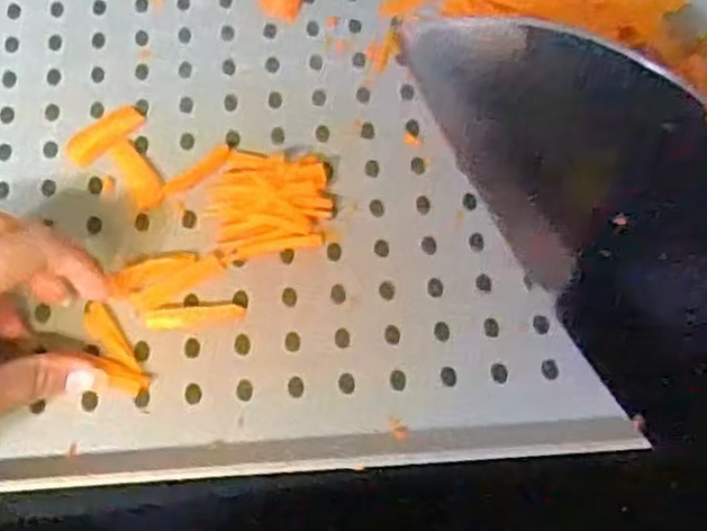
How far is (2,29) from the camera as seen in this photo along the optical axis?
0.423 m

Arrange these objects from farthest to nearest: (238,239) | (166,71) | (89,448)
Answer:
(166,71) > (238,239) > (89,448)

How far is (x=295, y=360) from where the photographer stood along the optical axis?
1.154 feet

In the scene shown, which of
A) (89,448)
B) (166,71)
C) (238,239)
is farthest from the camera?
(166,71)

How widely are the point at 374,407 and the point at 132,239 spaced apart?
0.430ft

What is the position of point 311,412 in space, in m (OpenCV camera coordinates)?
(-0.017, 0.060, 0.340)

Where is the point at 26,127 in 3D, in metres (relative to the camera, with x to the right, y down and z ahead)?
(-0.153, -0.063, 0.398)

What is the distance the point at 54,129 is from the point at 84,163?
0.025 m

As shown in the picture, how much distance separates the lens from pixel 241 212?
14.78 inches

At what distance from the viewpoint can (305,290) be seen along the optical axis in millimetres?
366

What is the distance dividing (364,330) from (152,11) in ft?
0.648

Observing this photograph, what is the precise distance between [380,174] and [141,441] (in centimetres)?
16.1

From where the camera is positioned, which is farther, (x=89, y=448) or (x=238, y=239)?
(x=238, y=239)

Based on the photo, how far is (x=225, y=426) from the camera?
33.4 cm

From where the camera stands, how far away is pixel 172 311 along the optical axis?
357 mm

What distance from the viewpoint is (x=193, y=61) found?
16.54 inches

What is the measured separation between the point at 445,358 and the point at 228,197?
0.389 ft

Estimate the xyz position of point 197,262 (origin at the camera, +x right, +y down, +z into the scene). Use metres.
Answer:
(-0.068, -0.001, 0.367)

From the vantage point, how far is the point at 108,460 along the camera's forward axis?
32.3 centimetres

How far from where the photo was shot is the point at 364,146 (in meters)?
0.402

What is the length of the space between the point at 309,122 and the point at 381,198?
0.052 meters

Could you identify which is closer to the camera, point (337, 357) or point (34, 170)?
point (337, 357)
